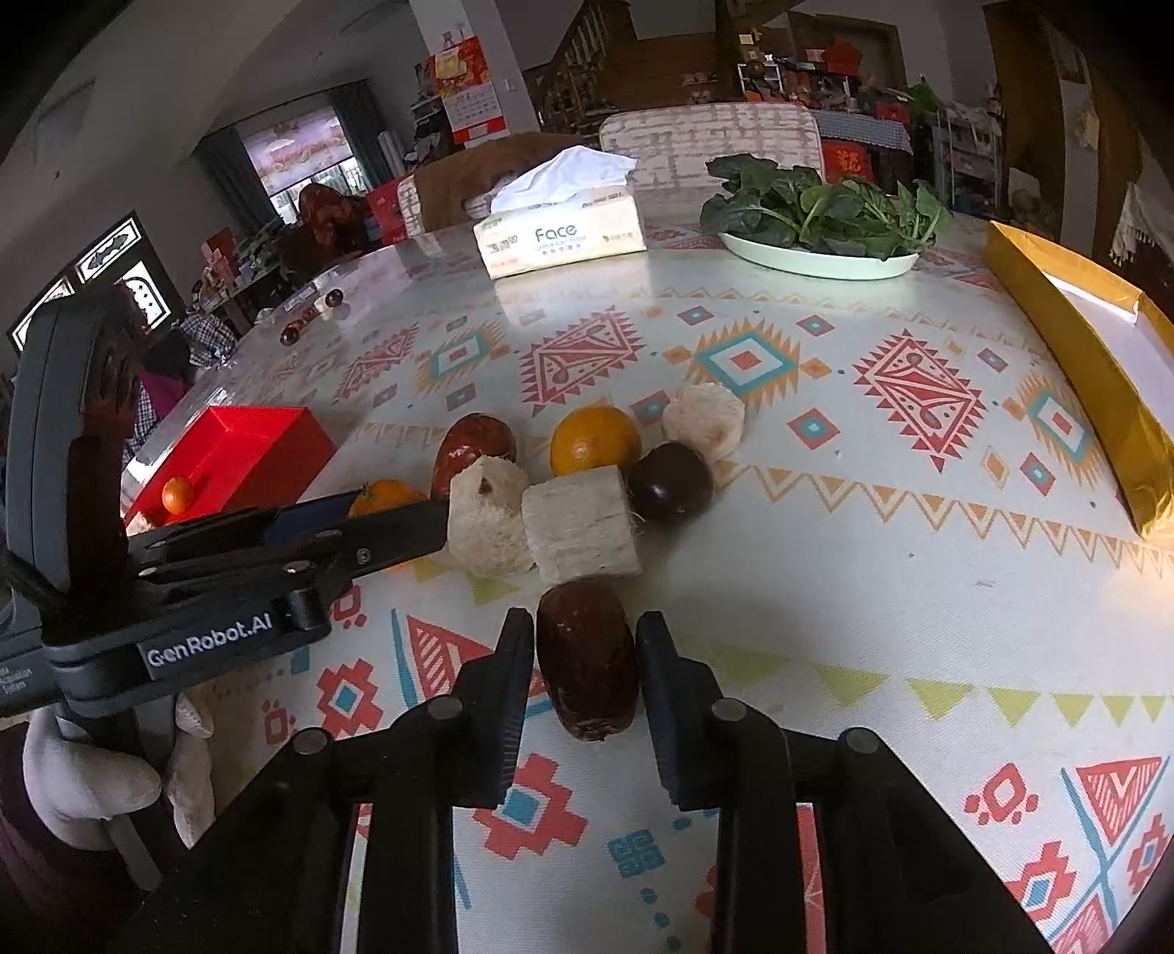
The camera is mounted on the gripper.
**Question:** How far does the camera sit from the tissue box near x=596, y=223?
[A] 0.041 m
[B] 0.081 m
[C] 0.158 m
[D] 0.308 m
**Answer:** D

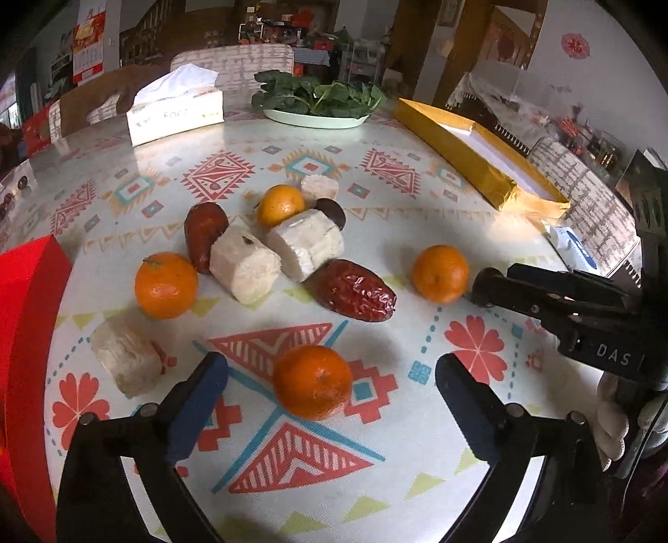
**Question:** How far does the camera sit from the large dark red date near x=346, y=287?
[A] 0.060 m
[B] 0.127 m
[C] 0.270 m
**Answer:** B

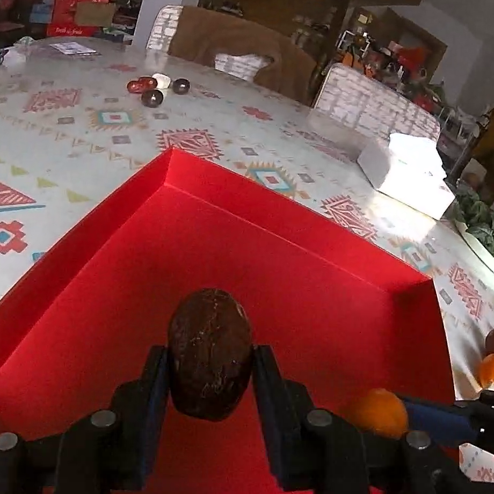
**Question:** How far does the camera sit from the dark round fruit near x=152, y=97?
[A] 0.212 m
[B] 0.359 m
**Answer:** B

